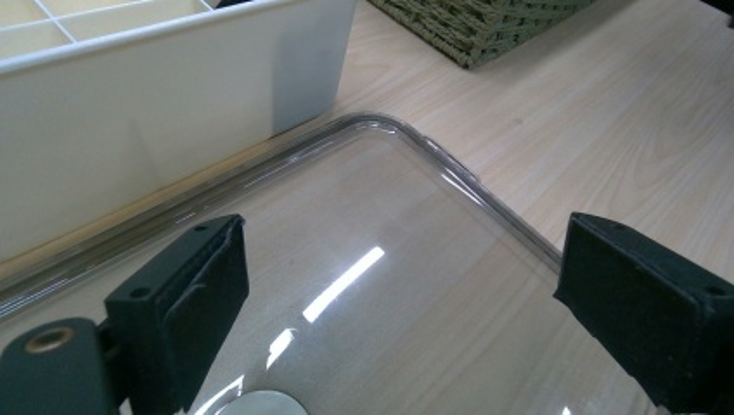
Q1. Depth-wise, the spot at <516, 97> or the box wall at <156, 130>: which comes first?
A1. The box wall at <156, 130>

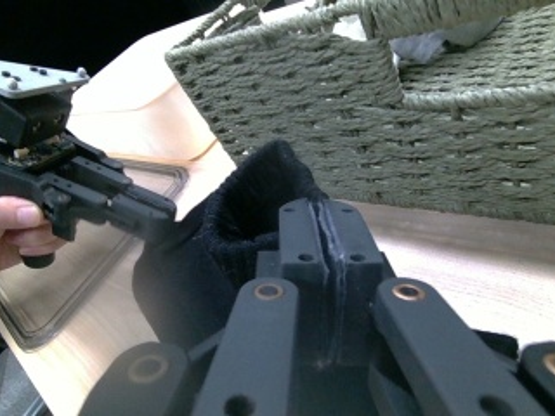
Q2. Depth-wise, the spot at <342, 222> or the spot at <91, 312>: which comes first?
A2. The spot at <342, 222>

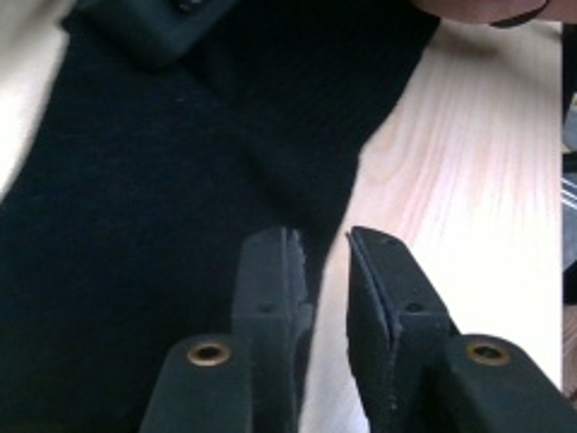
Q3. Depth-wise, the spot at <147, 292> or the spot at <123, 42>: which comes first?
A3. The spot at <147, 292>

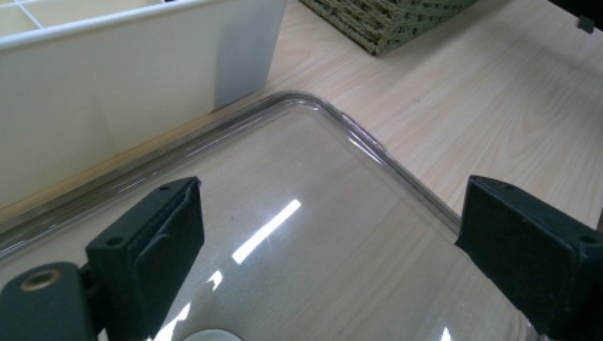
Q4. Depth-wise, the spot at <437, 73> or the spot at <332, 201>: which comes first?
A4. The spot at <332, 201>

